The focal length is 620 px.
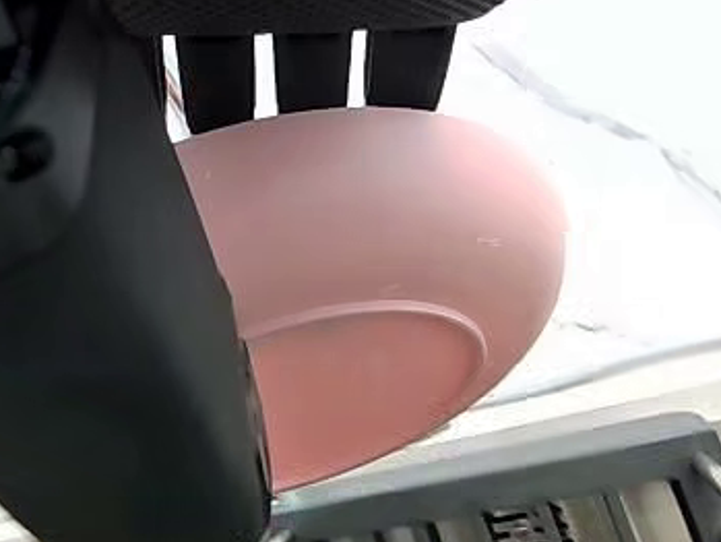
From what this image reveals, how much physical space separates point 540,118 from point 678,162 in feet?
0.295

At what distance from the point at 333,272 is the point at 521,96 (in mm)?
383

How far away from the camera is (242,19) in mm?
72

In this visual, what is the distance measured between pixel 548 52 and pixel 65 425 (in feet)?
1.503

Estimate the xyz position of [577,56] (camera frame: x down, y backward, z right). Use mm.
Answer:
(-151, -449, 150)

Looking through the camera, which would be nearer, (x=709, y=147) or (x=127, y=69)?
(x=127, y=69)

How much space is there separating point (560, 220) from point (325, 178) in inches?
2.17

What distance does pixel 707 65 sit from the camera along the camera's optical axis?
431 mm

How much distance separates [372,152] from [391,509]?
0.778 feet

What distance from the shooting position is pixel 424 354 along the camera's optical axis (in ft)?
0.467

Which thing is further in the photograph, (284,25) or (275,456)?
(275,456)

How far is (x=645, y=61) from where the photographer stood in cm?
44.0

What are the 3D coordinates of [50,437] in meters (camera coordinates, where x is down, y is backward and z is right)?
(0.017, -0.060, -0.031)

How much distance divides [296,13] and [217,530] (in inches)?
2.52

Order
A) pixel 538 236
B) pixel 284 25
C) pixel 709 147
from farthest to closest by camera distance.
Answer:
pixel 709 147
pixel 538 236
pixel 284 25

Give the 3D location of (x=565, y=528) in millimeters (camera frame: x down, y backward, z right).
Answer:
(108, -293, 84)

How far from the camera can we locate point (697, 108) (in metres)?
0.433

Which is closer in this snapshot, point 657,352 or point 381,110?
point 381,110

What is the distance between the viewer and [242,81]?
11.3 centimetres

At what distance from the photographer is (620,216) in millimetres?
446

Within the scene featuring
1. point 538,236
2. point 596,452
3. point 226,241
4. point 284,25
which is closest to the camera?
point 284,25

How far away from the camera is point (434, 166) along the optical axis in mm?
118

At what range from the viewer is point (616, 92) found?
17.47 inches
